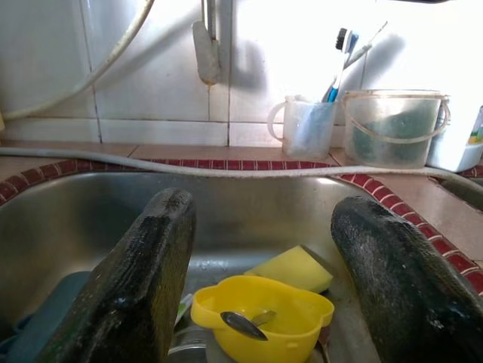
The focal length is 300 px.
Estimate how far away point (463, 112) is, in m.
0.37
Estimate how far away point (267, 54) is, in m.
0.42
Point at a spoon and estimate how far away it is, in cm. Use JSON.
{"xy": [235, 321], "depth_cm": 22.0}
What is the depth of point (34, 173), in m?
0.34
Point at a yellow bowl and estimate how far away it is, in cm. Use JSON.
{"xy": [303, 310], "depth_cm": 31.7}
